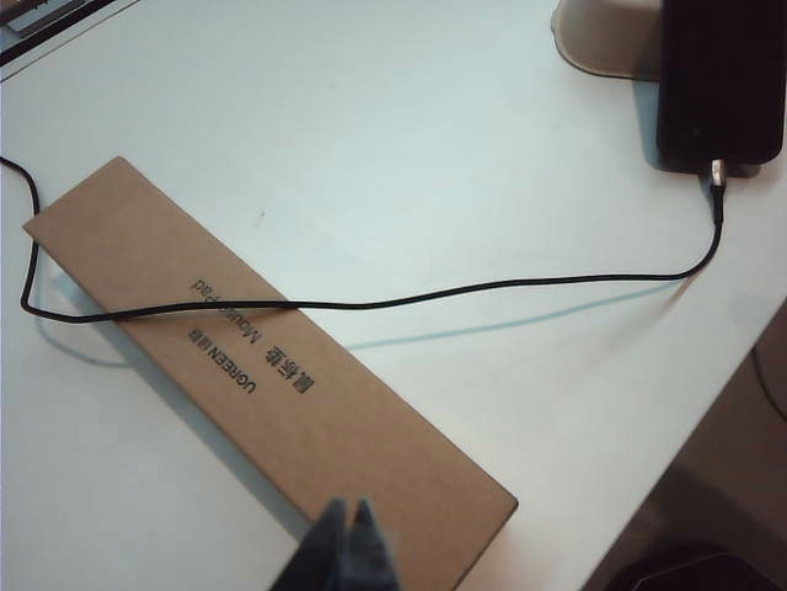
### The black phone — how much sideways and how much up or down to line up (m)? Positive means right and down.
(0.224, -0.044)

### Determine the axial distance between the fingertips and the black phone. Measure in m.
0.357

